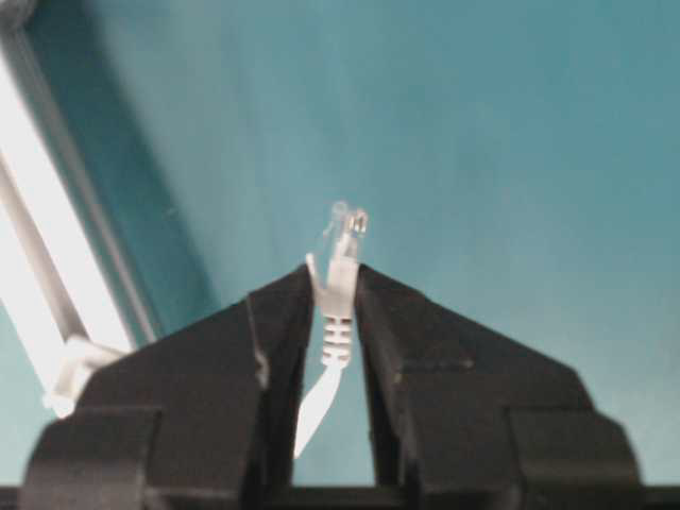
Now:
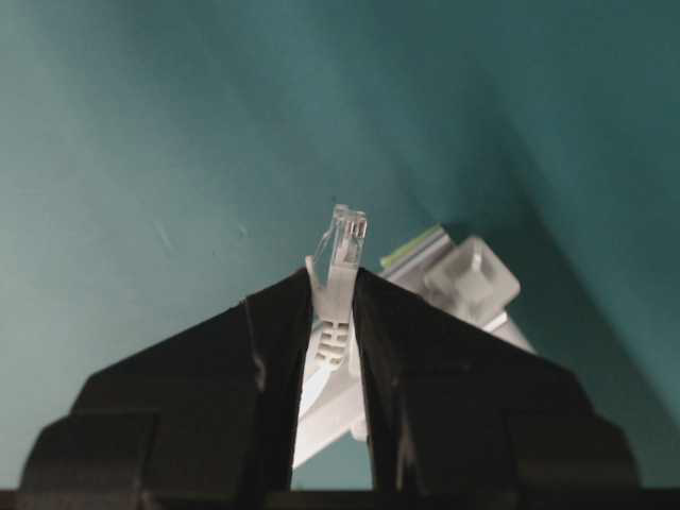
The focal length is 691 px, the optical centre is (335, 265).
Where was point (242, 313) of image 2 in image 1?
on the gripper
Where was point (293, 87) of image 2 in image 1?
out of view
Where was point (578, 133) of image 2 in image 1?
out of view
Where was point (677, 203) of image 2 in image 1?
out of view
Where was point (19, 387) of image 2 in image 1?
out of view
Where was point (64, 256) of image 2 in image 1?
out of view
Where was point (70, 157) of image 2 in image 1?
out of view
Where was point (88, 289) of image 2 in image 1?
out of view
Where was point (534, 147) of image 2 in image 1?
out of view
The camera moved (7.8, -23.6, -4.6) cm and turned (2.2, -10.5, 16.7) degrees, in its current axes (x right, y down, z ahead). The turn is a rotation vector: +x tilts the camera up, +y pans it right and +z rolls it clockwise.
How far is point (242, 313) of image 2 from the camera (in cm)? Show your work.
Match in image 1: it moves with the camera, so can't triangulate
Depth by eye ≈ 10.6 cm
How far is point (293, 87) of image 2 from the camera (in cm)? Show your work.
Match in image 1: out of view, so can't triangulate
Depth by eye ≈ 22.4 cm
